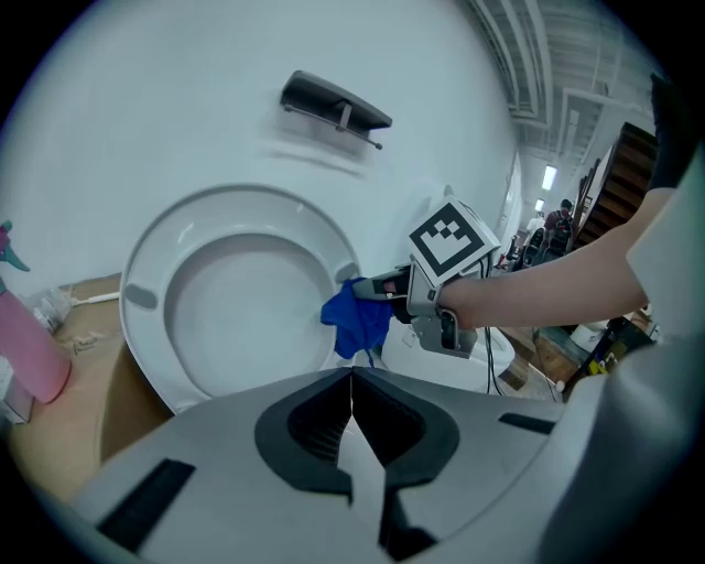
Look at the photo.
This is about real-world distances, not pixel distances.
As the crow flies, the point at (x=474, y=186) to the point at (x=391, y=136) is 100.9 centimetres.
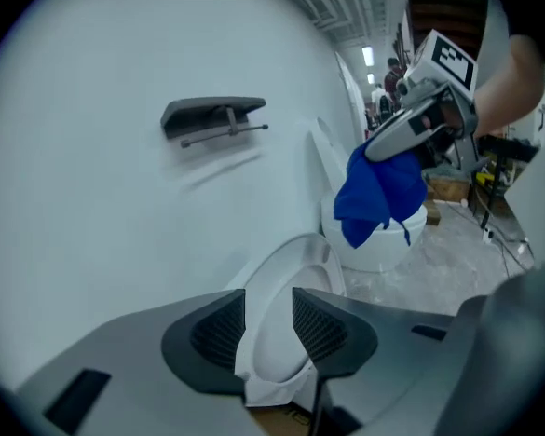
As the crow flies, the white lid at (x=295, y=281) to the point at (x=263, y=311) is 8.2 centimetres.
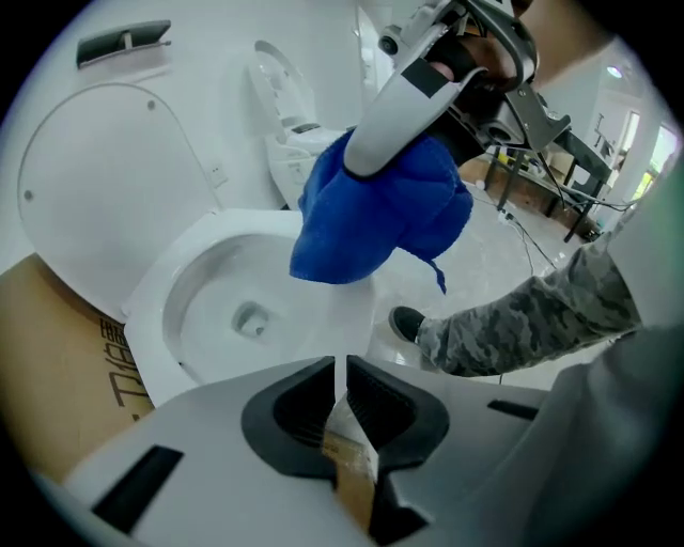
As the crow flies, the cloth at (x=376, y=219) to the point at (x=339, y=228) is 2.9 centimetres.
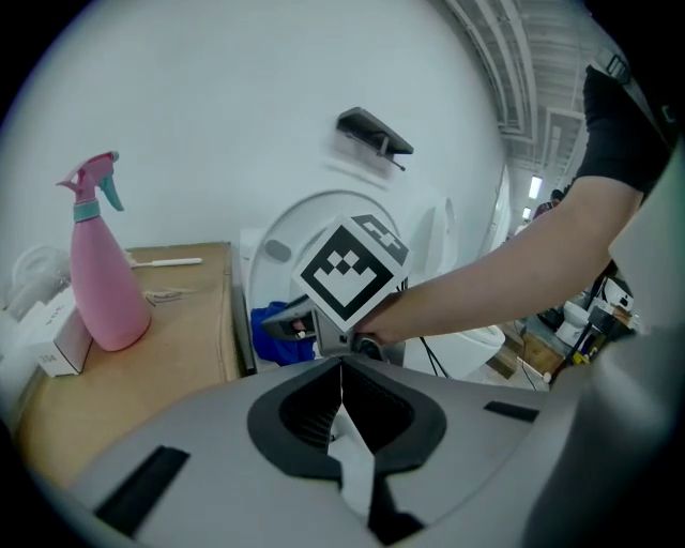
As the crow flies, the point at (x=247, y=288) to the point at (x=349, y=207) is 21.3 centimetres.
